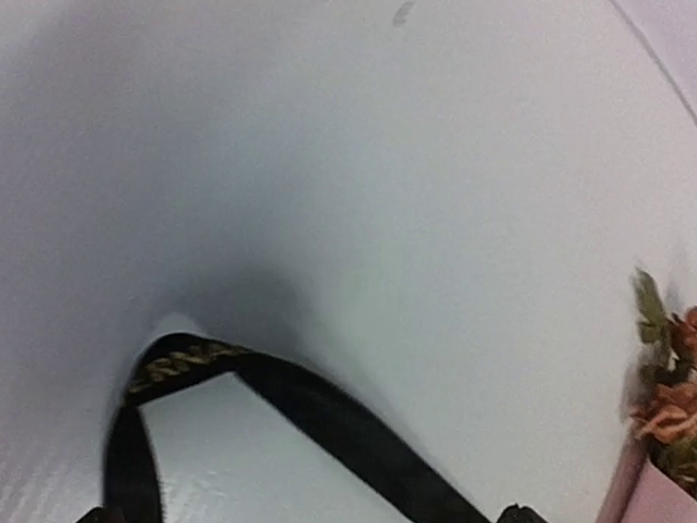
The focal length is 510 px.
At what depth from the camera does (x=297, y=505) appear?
7.39 inches

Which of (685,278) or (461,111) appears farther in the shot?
(685,278)

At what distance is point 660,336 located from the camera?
0.321m

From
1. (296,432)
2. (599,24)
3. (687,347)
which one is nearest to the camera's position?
(296,432)

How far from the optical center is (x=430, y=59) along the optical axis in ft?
0.818

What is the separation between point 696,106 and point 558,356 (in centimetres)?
34.1

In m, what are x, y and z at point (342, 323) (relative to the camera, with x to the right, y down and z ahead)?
(-0.002, 0.025, 0.207)

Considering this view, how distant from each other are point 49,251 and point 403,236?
14.7 centimetres

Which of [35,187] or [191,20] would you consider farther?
[191,20]

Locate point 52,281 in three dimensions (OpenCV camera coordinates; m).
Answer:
(-0.103, 0.006, 0.157)

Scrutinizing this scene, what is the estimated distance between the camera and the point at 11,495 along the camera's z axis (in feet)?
0.456

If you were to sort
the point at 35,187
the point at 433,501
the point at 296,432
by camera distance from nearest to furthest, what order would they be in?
the point at 35,187 → the point at 296,432 → the point at 433,501

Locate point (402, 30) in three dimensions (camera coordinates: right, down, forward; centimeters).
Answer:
(2.9, -11.9, 24.4)

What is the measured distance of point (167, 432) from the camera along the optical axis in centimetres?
16.9

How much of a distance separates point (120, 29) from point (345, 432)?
0.622ft

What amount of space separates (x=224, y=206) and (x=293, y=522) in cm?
12.9

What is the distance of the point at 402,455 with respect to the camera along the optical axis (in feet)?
0.689

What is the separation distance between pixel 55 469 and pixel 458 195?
21.2cm

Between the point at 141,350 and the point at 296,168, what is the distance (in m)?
0.095

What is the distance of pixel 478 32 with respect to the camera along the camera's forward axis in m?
0.270

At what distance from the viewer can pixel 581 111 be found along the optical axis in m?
0.306

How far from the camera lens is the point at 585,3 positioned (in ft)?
1.112
